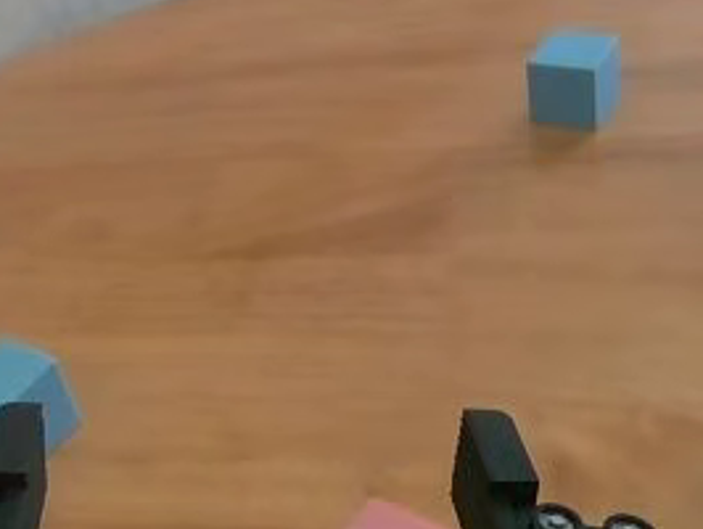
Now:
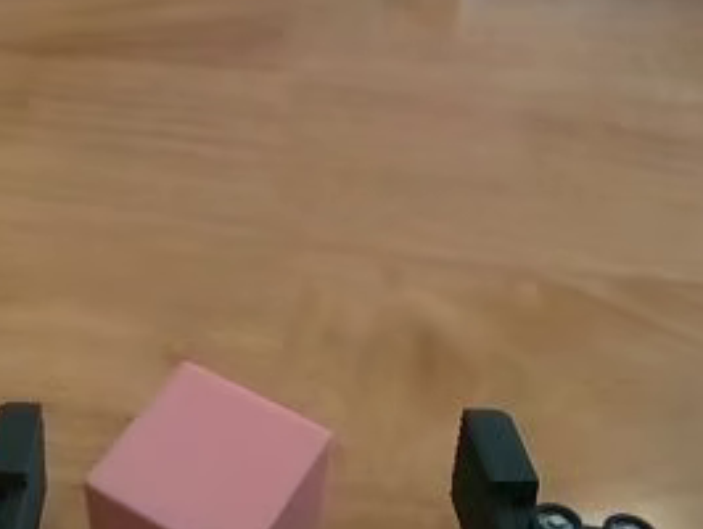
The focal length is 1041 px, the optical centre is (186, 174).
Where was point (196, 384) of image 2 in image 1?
[377, 512]
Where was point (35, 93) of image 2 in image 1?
[254, 290]
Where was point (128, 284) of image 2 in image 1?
[335, 438]
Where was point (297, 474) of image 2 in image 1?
out of view
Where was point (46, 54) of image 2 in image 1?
[259, 256]
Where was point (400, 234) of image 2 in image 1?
[542, 382]
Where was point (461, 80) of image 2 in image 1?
[592, 244]
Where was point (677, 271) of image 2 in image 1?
out of view
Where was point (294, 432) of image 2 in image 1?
out of view
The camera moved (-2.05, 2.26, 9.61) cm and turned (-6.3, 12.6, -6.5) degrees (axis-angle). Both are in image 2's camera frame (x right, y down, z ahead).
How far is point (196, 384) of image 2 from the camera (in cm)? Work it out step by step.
Same point in image 1: (377, 512)
Lens distortion: small
Without the rotation = (377, 512) rotated by (6.3, -12.6, 6.5) degrees = (113, 392)
Disparity in x = 113 - 196 = -83 px
Pixels from centre = 113 - 186 = -73 px
Depth = (focal length * move right - pixels from centre * move ahead) / disparity = (1041 * (-2.05) - (-73) * 9.61) / (-83) = (-2134.05 - (-701.53)) / (-83) = -1432.52 / (-83) = 17.3 cm
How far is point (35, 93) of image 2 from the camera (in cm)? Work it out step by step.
Same point in image 1: (254, 290)
Lens distortion: small
Without the rotation = (254, 290) rotated by (6.3, -12.6, 6.5) degrees = (17, 169)
Disparity in y = 169 - 93 = 76 px
Pixels from centre = 169 - 174 = -5 px
Depth = (focal length * move down - pixels from centre * move ahead) / disparity = (1041 * 2.26 - (-5) * 9.61) / 76 = (2352.66 - (-48.05)) / 76 = 2400.71 / 76 = 31.6 cm
